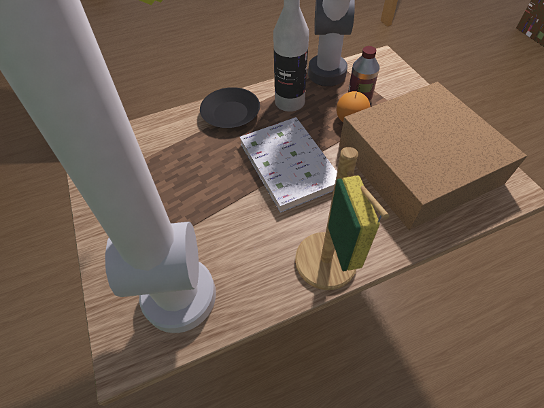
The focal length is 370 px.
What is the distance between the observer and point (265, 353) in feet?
4.717

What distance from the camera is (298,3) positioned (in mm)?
722

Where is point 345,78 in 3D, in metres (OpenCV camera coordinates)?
(0.197, -0.334, 0.979)

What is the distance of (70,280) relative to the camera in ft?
5.357

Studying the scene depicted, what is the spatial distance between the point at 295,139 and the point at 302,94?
0.136 metres

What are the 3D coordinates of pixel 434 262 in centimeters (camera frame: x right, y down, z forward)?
(72.3, 26.2, 163.7)

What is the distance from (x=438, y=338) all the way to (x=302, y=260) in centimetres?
108.0

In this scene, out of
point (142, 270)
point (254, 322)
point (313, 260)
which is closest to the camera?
point (142, 270)

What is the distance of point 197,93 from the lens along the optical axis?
234.1 centimetres

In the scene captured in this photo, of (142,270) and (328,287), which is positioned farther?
(328,287)

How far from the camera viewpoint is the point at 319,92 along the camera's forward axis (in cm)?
94.8

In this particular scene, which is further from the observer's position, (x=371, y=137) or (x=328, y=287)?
(x=371, y=137)

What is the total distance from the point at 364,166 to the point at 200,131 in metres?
0.391

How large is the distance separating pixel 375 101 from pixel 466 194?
0.343m

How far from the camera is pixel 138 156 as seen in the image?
0.371 m

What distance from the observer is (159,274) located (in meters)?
0.478

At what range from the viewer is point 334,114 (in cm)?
90.0
